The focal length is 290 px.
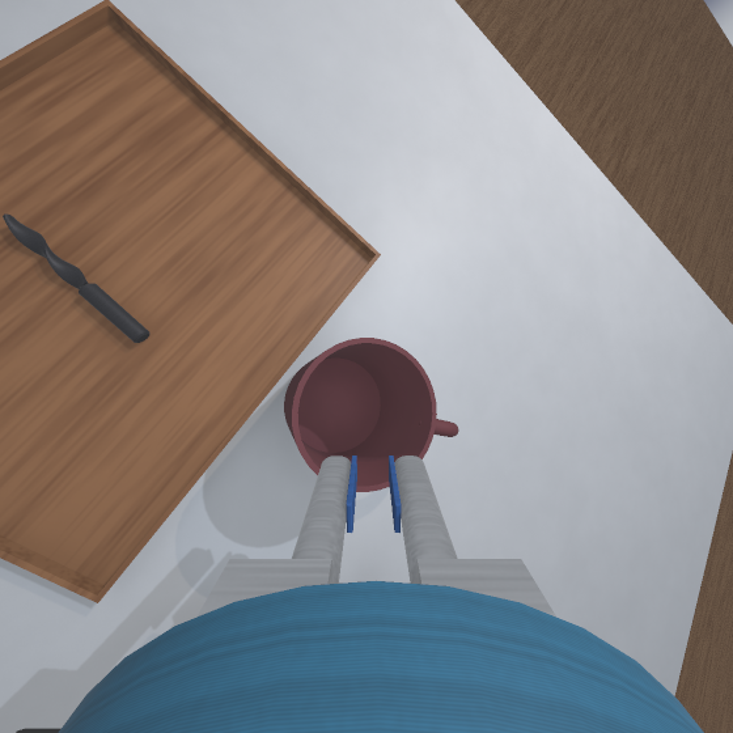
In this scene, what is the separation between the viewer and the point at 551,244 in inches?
12.90

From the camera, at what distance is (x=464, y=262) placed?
0.939 ft

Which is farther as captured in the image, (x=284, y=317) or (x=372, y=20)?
(x=372, y=20)

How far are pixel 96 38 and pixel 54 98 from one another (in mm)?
55

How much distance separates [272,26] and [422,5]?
16.8 centimetres

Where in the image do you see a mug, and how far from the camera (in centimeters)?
[363,409], 23.7 centimeters

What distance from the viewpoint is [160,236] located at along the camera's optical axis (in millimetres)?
200

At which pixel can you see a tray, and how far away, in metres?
[170, 261], 0.201 metres

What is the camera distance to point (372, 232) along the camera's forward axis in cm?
25.6

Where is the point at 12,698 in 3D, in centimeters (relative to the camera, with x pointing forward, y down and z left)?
(16.3, 18.9, 20.2)

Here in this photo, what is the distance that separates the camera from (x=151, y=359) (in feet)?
0.634

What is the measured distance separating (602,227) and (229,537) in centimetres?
51.8

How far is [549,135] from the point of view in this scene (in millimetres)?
339

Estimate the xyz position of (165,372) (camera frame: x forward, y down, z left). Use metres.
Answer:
(0.195, 0.004, 0.138)

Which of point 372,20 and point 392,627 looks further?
point 372,20

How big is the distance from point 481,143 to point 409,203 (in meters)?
0.122

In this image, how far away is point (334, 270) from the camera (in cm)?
23.9

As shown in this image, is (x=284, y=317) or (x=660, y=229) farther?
(x=660, y=229)

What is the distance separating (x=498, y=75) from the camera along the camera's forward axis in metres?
0.320
